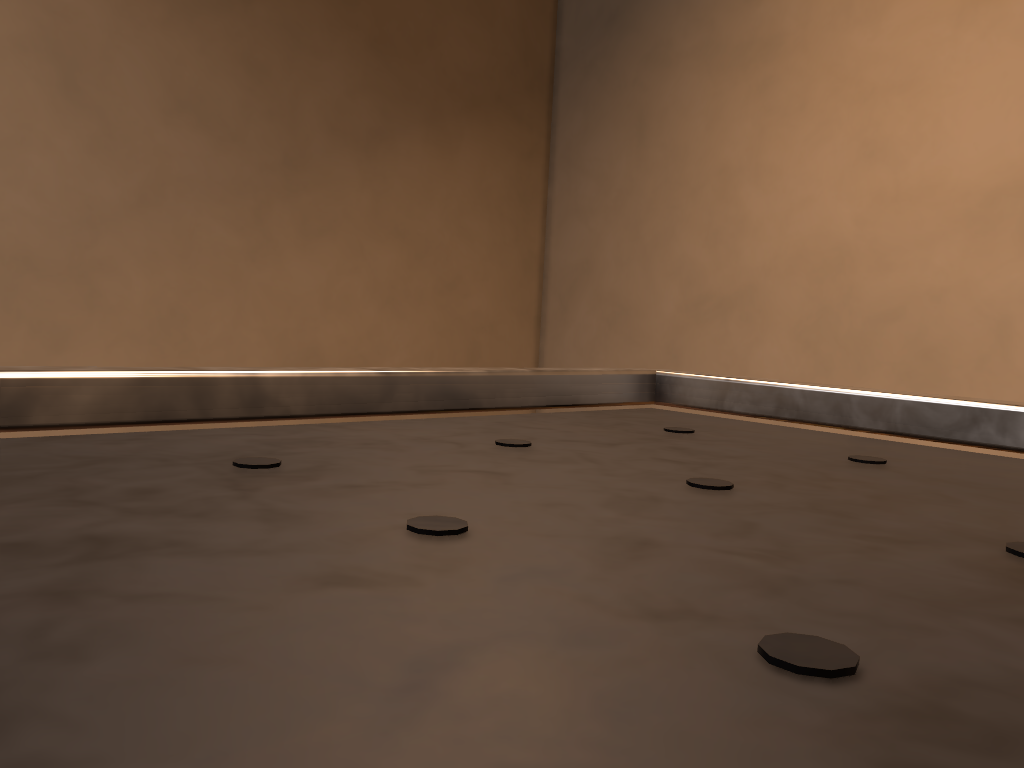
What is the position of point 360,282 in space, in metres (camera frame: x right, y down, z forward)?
(-0.517, -0.346, 2.912)

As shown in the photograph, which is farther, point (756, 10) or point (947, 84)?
point (756, 10)

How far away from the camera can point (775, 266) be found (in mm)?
2706

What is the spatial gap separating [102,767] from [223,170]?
2570mm

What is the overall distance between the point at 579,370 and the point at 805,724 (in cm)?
97.5

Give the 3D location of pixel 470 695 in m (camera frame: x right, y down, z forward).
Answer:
(-0.013, 0.099, 0.272)

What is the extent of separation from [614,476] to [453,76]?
270.5 cm

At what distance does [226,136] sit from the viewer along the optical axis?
255.8 cm

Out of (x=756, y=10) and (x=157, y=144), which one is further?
(x=756, y=10)

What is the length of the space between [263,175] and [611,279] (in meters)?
1.302

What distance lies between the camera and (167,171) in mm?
2452

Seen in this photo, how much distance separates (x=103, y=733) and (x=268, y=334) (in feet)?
8.418

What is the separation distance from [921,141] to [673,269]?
89.2 cm

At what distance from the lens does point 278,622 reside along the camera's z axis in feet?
1.074

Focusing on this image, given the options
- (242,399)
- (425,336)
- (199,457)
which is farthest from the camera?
(425,336)

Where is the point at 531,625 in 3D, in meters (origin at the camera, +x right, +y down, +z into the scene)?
(0.008, 0.096, 0.338)

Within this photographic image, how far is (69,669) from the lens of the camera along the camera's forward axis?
0.276 metres

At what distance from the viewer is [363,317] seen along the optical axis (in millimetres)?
2932

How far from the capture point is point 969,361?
228.2 cm

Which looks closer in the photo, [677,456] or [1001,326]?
[677,456]

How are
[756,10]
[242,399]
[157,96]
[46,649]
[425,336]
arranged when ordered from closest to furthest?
[46,649] < [242,399] < [157,96] < [756,10] < [425,336]

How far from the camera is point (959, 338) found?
2300 millimetres

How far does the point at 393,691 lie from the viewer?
0.894 feet
